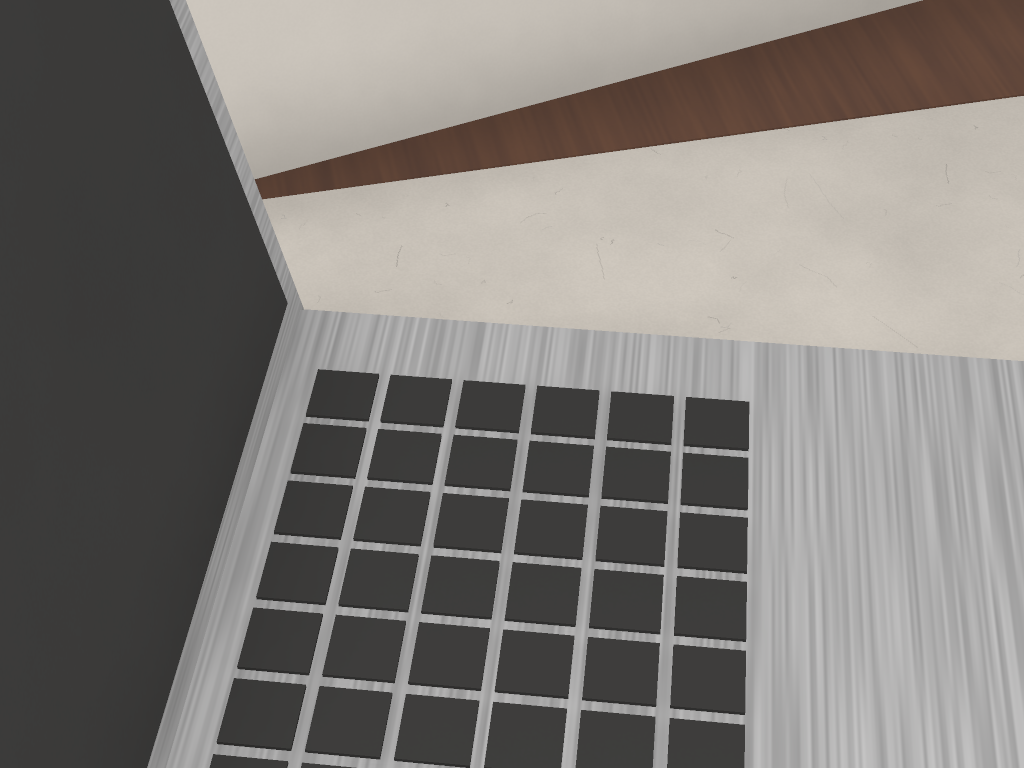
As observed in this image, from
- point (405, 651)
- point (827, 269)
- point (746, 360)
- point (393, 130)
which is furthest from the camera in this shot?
point (393, 130)

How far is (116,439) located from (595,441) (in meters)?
0.127

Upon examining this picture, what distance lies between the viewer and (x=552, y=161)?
498 mm

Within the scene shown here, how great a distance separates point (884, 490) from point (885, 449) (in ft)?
0.044

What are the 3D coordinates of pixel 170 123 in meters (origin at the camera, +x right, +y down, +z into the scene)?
(-0.076, -0.058, 0.358)

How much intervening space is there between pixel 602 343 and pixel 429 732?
0.125 meters

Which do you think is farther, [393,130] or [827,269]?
[393,130]

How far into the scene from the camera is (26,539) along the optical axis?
11.31 inches

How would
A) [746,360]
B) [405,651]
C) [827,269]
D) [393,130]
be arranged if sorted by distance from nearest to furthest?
[405,651] → [746,360] → [827,269] → [393,130]

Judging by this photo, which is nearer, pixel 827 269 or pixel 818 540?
pixel 818 540

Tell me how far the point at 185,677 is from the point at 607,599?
9.5 cm

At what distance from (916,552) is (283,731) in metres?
0.151

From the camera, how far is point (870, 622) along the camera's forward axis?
363 mm

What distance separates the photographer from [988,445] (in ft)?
1.312

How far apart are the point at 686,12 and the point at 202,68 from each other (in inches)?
7.66

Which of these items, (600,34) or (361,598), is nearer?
(361,598)

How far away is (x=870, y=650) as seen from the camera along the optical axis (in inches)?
14.10

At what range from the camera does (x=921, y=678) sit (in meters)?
0.353

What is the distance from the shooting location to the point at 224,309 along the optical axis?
0.382 m

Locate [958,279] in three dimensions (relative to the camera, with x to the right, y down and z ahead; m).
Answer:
(0.127, -0.030, 0.460)

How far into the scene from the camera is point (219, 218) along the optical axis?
0.382 metres

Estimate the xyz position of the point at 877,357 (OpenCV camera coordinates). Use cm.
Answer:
(9.5, -0.7, 42.1)

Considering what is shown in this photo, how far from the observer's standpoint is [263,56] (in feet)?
1.522
